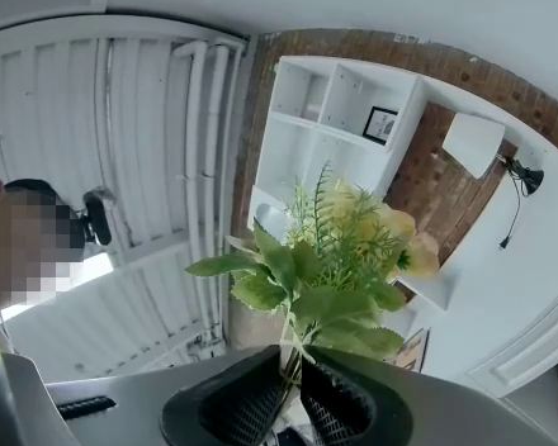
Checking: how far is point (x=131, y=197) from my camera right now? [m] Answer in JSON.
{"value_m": 1.426}
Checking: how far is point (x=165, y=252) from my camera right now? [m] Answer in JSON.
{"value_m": 1.699}
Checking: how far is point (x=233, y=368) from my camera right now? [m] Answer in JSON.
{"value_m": 0.071}
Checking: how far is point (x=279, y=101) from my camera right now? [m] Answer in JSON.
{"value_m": 0.881}
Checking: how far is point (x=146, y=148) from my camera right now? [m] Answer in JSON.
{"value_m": 1.359}
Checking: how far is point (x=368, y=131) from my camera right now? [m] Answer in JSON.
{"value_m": 0.807}
